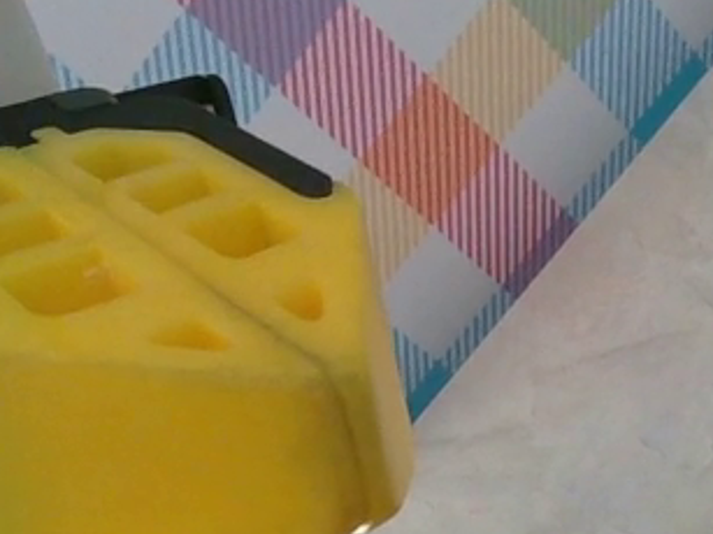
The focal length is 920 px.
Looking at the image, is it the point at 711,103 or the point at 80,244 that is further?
the point at 711,103

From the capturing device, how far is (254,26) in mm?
711

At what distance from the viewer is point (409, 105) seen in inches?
29.81

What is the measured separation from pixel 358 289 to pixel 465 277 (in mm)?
727

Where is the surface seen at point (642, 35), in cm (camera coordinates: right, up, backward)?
(24.3, 19.4, -79.9)

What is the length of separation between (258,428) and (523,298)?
2.272ft

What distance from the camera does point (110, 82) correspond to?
69.0 cm

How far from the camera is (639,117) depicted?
0.81m

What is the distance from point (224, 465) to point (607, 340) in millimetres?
585

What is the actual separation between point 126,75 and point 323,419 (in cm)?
66.1

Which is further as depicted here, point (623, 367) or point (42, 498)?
point (623, 367)

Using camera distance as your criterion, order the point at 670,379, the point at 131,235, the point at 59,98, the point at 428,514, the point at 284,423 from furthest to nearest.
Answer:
the point at 428,514 → the point at 670,379 → the point at 59,98 → the point at 131,235 → the point at 284,423

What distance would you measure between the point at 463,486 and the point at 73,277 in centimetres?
59.2

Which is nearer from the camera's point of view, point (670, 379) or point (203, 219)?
point (203, 219)

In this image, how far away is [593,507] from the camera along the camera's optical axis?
53.5 cm

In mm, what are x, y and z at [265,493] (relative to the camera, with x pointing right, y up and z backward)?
(-7, -19, -74)

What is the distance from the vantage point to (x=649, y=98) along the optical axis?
813mm

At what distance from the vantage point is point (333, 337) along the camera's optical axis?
77mm

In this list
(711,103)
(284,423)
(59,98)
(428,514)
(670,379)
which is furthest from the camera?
(711,103)

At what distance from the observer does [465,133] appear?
2.544 feet

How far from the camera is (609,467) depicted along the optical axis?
21.53 inches

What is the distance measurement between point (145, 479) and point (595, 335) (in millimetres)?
599

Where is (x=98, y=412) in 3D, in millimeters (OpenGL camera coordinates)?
(-21, -12, -74)
